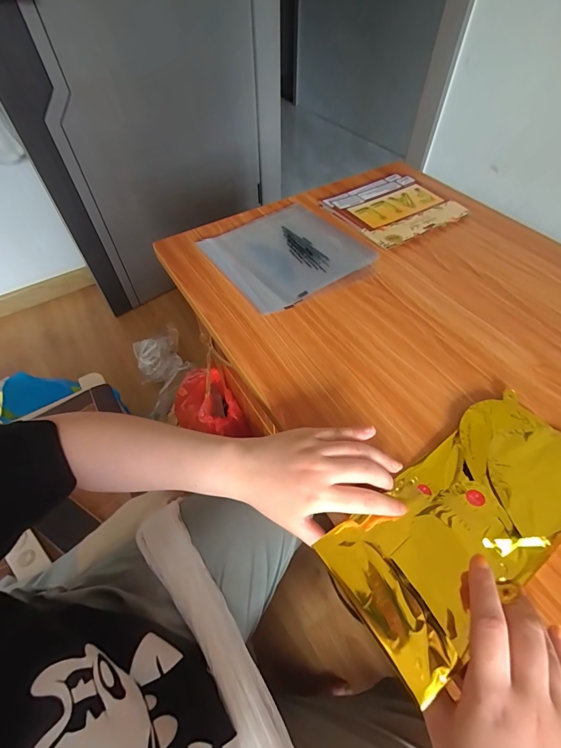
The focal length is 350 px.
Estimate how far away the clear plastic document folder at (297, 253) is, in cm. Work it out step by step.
Edge pixels: (197, 243), (376, 258)
Real size ≈ 28.3 cm
Size in the image = √((376 − 197)² + (258 − 243)²) = 180 px
Distance from the camera = focal length × real size ÷ size in the image = 350 × 28.3 ÷ 180 = 55.0 cm
